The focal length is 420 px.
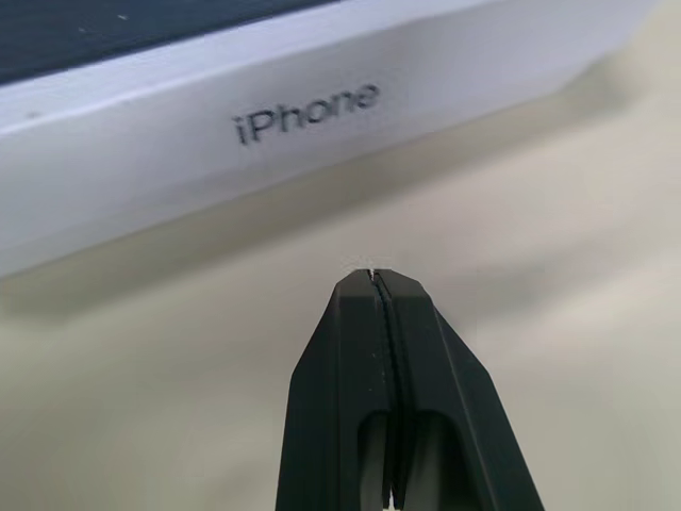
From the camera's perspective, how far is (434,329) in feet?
0.23

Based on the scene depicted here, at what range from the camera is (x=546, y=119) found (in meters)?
0.14

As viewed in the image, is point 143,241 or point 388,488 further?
point 143,241

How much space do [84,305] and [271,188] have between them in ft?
0.19

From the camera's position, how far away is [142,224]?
0.347 ft

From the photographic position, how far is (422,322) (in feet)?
0.24

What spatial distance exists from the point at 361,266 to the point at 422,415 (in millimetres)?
64

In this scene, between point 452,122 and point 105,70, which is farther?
point 452,122

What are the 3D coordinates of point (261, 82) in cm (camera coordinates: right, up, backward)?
(-1.5, 3.5, -8.4)

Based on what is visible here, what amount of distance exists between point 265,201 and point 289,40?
0.05 m

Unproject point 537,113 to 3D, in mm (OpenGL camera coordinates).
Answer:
(69, 48, -141)

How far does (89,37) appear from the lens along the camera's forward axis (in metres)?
0.08

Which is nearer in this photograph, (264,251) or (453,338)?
(453,338)

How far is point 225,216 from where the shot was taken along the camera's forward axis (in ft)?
0.38

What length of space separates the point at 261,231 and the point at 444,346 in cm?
6.6

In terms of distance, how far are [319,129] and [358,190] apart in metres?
0.03

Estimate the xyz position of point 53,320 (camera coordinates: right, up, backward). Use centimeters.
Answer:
(-7.3, -1.7, -10.7)

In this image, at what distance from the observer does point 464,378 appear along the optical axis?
0.212 ft

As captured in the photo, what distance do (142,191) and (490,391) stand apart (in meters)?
0.08

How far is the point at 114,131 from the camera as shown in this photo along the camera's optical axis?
0.08 metres

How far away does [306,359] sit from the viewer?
6.8 cm
